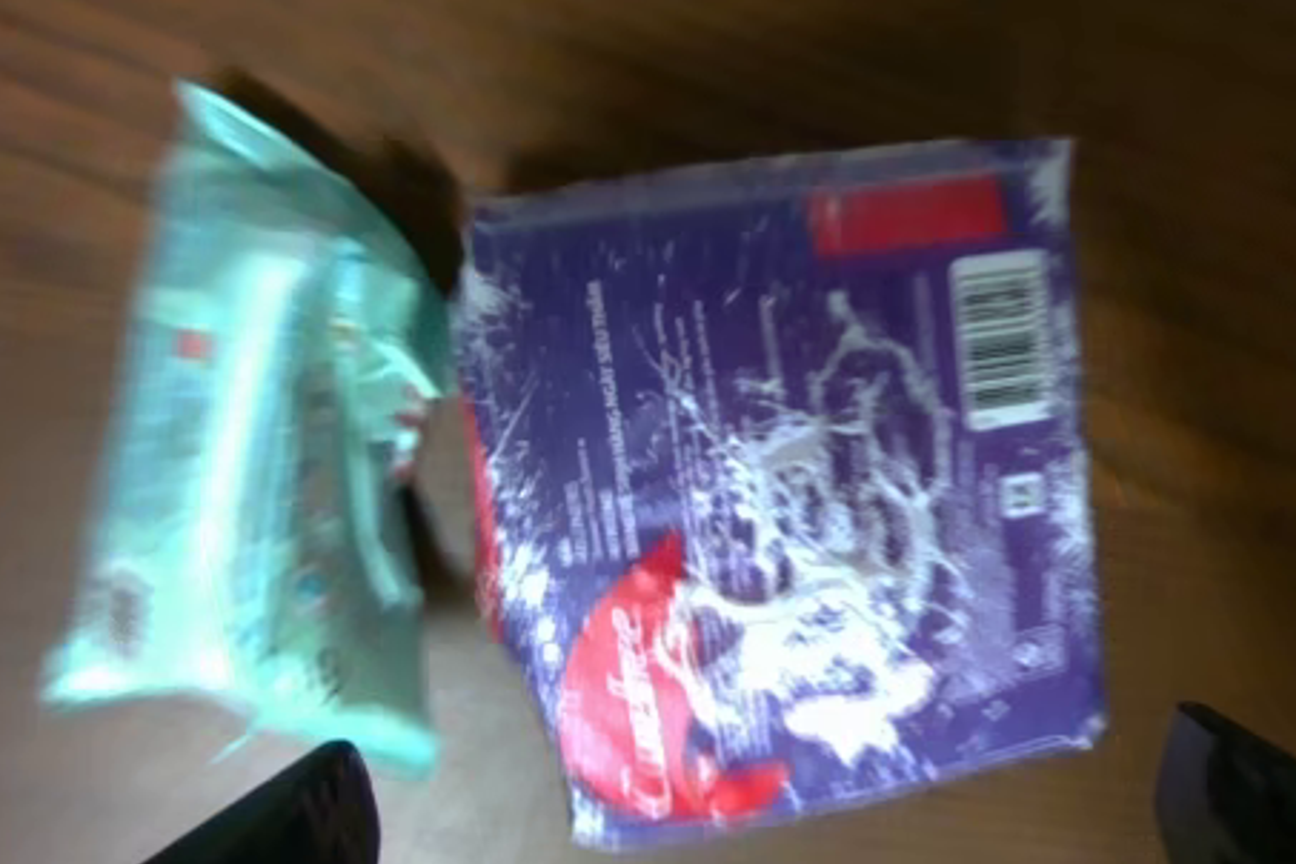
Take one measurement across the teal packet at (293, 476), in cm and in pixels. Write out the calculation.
Real span ≈ 10.7 cm
Edges: (240, 712), (359, 193)
Span in the image = √((359 - 240)² + (712 - 193)²) = 532 px
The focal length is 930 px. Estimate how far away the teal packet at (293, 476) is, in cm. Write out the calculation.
Depth = focal length · real span / span in the image = 930 · 10.7 / 532 = 18.7 cm
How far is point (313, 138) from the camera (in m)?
0.201
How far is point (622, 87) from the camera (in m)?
0.212
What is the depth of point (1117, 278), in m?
0.242
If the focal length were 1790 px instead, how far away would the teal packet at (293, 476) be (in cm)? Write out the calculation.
Depth = focal length · real span / span in the image = 1790 · 10.7 / 532 = 36.0 cm
